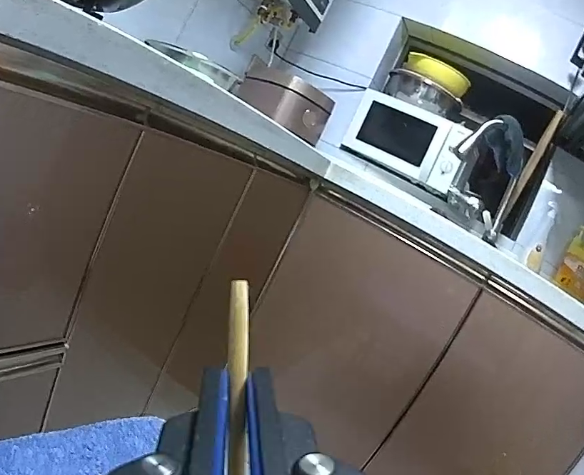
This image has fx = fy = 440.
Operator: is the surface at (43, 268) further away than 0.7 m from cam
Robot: No.
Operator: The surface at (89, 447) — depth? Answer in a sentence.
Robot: Looking through the camera, the surface at (89, 447) is about 32.4 cm away.
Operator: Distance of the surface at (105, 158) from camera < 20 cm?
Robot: No.
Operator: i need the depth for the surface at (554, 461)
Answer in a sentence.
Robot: The estimated depth of the surface at (554, 461) from the camera is 79.0 cm.
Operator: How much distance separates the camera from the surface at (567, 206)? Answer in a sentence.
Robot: The estimated depth of the surface at (567, 206) from the camera is 127.6 cm.
